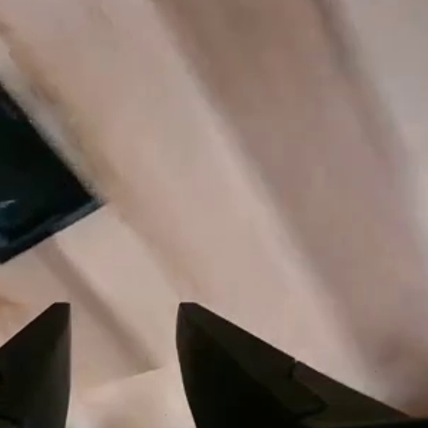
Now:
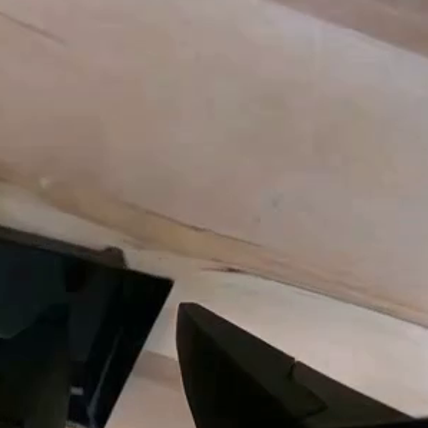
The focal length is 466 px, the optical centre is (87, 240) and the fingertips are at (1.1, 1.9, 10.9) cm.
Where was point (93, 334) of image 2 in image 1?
[41, 207]
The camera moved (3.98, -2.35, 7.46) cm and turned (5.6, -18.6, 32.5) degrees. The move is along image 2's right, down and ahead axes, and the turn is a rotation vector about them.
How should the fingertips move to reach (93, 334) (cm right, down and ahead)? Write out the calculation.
In image 1: (41, 207)
Lens distortion: small
With the camera's turn undone = (41, 207) rotated by (-5.6, 18.6, -32.5) degrees = (188, 238)
Parallax in y = 238 - 334 = -96 px
Pixels from centre = 238 - 240 = -2 px
Depth = (focal length · move down - pixels from centre · move ahead) / parallax = (466 · (-2.35) - (-2) · 7.46) / (-96) = (-1095.1 - (-14.92)) / (-96) = -1080.18 / (-96) = 11.3 cm
Right of the camera = (x - centre x) · depth / focal length = (93 - 87) · 11.3 / 466 = 0.1 cm
Down from the camera = (y - centre y) · depth / focal length = (334 - 240) · 11.3 / 466 = 2.3 cm
From the fingertips = (right, down, depth) - fingertips = (0.1, 2.3, 11.3) - (1.1, 1.9, 10.9) = (-1.0, 0.4, 0.4) cm
If I closed now, would that point be between the fingertips? yes
